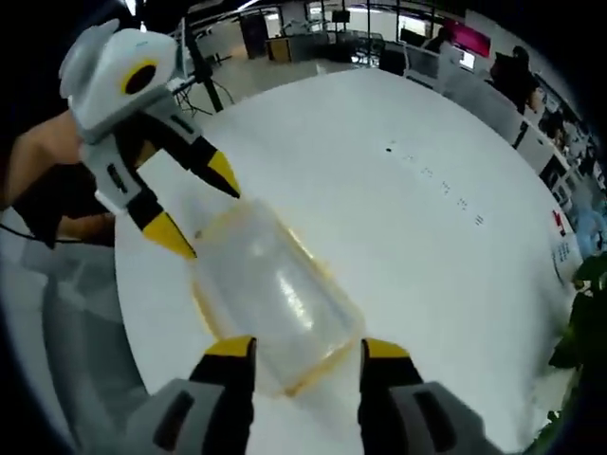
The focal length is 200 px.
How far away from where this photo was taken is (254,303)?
0.228 metres

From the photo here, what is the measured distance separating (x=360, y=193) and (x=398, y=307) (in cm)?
17.2

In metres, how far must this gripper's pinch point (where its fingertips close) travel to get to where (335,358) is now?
0.100

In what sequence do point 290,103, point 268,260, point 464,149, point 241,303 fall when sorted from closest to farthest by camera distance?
1. point 241,303
2. point 268,260
3. point 464,149
4. point 290,103

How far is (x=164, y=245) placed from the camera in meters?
0.122

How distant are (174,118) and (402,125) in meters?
0.465

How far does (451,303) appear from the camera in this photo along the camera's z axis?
0.200 m

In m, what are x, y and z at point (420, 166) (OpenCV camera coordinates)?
(0.217, -0.142, 0.308)

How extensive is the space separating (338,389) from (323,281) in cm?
13.1

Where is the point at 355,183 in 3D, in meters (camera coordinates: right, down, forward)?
(0.080, -0.093, 0.297)

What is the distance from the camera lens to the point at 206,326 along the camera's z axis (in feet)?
0.717

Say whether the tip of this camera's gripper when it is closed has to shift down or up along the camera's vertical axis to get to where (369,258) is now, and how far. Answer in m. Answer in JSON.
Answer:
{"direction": "up", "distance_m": 0.036}

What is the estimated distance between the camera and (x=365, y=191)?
28.9 centimetres

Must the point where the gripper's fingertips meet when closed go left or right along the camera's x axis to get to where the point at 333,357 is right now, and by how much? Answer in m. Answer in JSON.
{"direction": "right", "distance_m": 0.021}

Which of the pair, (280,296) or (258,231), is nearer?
(280,296)

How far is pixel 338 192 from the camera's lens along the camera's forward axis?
0.291 meters

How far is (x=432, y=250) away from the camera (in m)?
0.235

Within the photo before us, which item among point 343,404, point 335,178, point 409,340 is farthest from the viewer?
point 335,178

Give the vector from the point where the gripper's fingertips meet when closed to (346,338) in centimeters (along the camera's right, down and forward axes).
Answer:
(3.6, 5.2, 7.3)

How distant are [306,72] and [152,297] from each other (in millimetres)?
3596

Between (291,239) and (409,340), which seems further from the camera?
(291,239)

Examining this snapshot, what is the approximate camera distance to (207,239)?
0.277 m

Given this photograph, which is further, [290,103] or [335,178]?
[290,103]

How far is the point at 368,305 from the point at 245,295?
14.9 centimetres

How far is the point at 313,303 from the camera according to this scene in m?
0.223

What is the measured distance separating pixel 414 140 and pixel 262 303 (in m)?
0.430

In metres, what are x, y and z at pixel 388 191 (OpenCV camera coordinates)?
(0.131, -0.079, 0.285)
